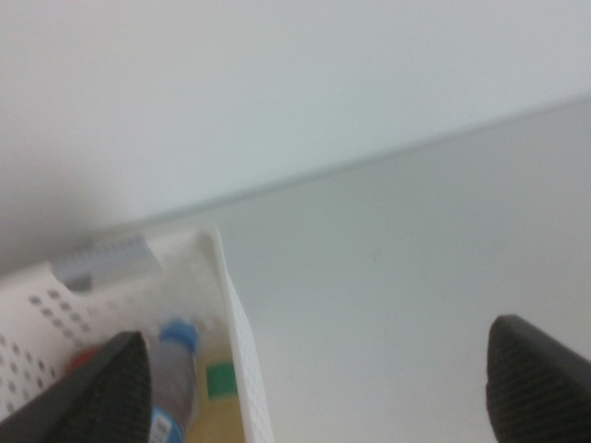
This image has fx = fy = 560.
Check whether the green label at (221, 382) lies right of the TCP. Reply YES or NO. NO
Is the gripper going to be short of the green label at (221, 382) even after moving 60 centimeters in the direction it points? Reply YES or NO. NO
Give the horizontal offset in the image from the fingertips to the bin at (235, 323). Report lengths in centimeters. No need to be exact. 5 centimeters to the left
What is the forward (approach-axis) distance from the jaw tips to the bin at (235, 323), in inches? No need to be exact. ~8 inches
